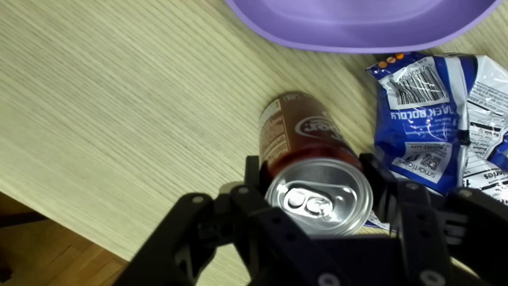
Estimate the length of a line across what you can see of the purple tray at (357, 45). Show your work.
True span ≈ 13.6 cm
Edges: (249, 27), (472, 27)
Apparent span = 472 - 249 = 223 px
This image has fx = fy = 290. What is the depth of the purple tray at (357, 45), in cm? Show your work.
Depth = focal length · true span / apparent span = 290 · 13.6 / 223 = 17.7 cm
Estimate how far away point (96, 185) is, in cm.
26.2
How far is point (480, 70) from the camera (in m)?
0.18
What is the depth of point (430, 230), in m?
0.09
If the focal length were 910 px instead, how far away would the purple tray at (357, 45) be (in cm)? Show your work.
Depth = focal length · true span / apparent span = 910 · 13.6 / 223 = 55.5 cm
